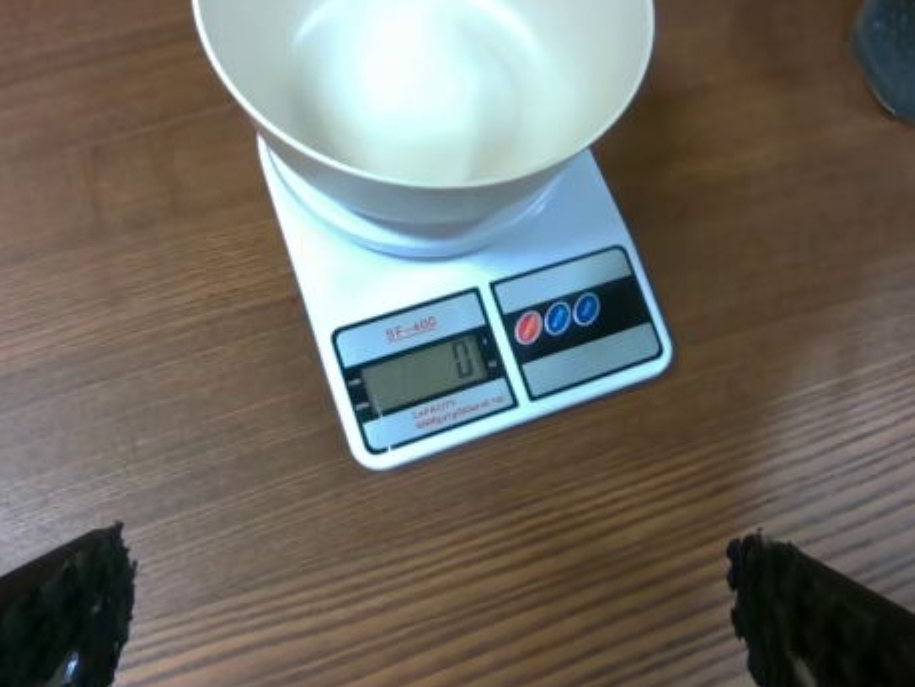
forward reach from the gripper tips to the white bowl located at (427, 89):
24.3 centimeters.
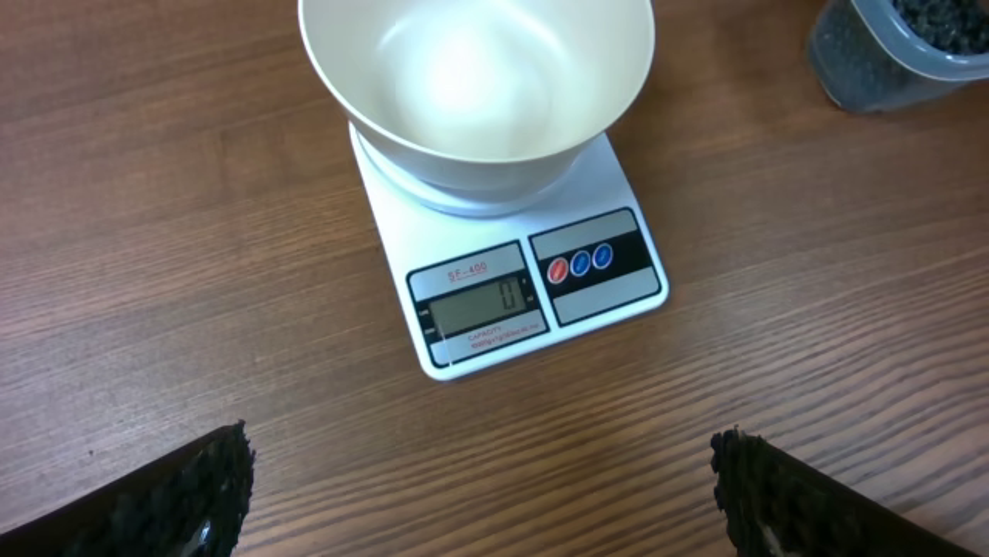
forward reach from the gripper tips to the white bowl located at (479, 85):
24.3 centimeters.
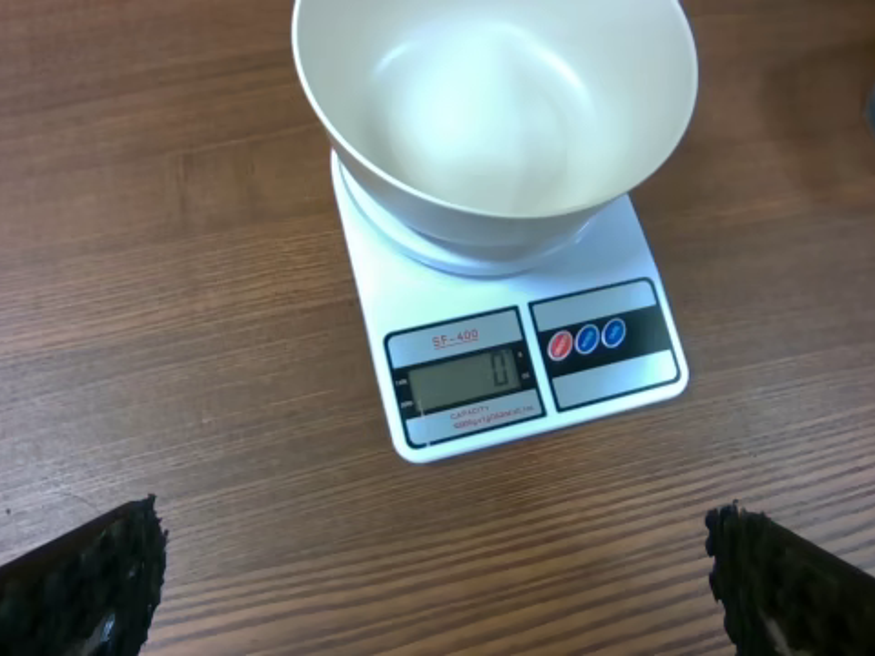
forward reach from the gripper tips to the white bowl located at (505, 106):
25.1 centimeters.
